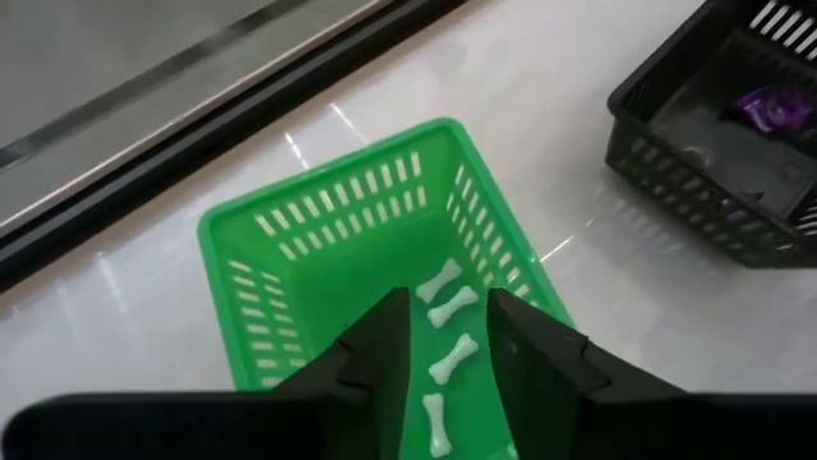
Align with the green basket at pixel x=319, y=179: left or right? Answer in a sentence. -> Measured against the claw, the green basket at pixel x=319, y=179 lies left.
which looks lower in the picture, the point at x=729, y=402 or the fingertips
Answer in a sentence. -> In the picture, the point at x=729, y=402 appears lower than the fingertips.
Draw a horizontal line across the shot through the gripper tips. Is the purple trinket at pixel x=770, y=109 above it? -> Yes.
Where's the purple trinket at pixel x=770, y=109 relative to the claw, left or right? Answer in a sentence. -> Horizontally, the purple trinket at pixel x=770, y=109 is offset from the gripper to the right.
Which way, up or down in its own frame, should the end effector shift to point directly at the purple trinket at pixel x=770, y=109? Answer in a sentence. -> In the end effector's frame, the vertical direction toward the purple trinket at pixel x=770, y=109 is up.
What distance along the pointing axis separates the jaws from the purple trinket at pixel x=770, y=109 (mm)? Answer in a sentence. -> Along the tool axis, the purple trinket at pixel x=770, y=109 sits beyond the tool tip by 137 mm.
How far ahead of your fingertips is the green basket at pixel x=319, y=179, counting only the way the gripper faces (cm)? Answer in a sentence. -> The forward distance from the fingertips along the tool axis to the green basket at pixel x=319, y=179 is 6.8 cm.
